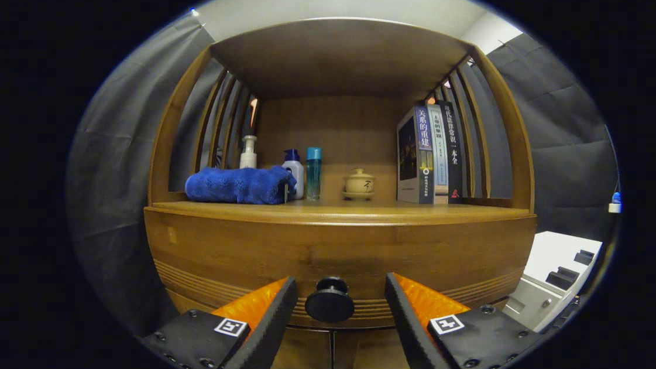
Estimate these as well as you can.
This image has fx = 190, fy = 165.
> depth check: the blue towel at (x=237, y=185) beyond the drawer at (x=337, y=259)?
Yes.
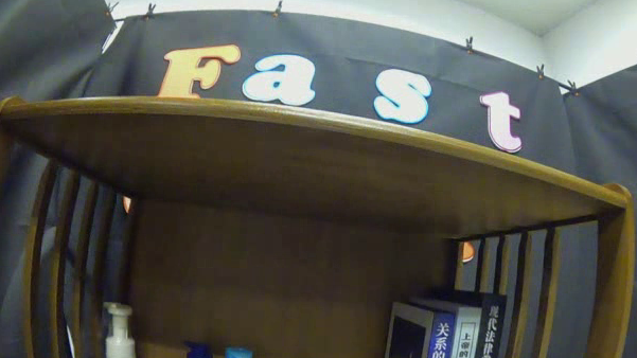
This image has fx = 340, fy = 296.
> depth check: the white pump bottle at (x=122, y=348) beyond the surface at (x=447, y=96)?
No.
